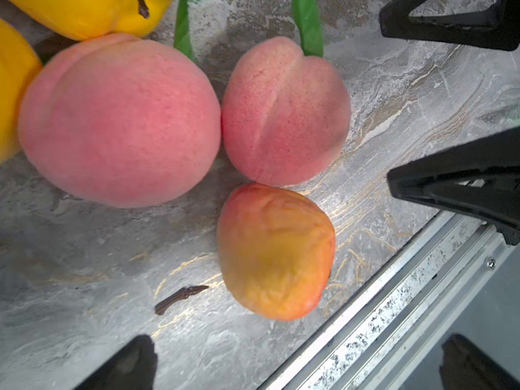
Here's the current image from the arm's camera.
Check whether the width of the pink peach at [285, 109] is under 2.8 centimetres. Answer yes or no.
No
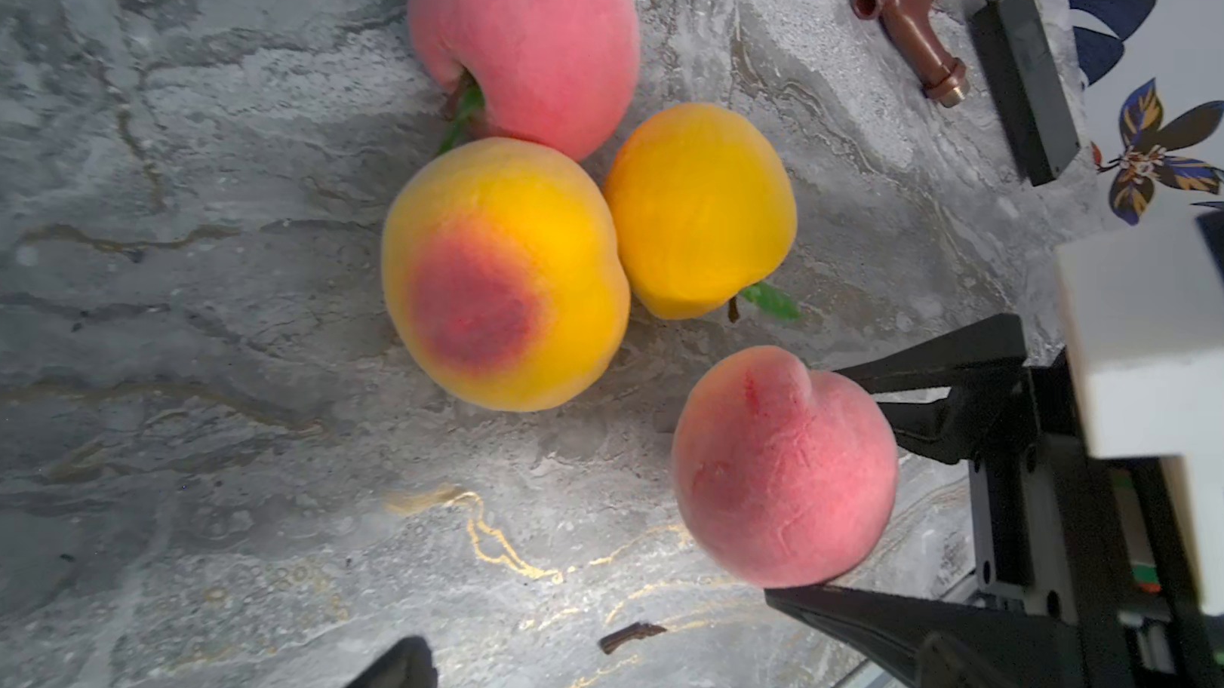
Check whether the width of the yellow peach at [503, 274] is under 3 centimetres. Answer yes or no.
No
